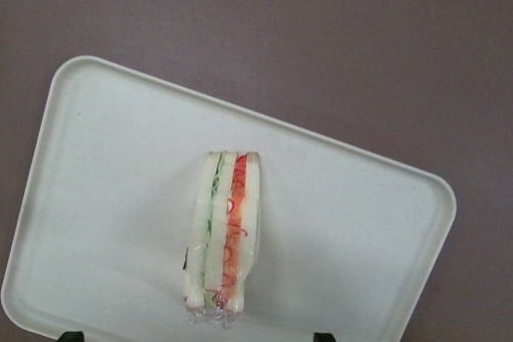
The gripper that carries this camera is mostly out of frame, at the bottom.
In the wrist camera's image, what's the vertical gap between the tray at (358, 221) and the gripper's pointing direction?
up: 1.3 centimetres
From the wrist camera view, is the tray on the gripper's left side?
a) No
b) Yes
a
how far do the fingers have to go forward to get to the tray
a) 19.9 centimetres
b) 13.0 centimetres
a
